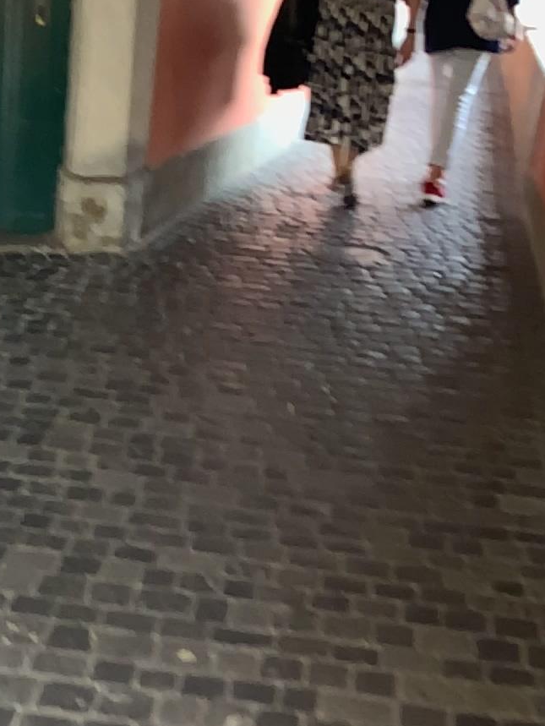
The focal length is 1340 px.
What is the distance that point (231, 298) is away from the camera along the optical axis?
4.84 metres

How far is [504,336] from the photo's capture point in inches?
184

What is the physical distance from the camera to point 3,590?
284 cm

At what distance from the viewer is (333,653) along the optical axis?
274 cm

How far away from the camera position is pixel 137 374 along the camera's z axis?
4095mm

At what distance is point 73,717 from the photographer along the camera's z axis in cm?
243

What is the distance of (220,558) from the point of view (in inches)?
121

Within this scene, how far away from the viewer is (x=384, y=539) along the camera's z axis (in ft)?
10.6

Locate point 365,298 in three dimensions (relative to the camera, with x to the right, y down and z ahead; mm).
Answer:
(343, -237, 4949)

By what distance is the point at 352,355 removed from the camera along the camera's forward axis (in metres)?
4.40
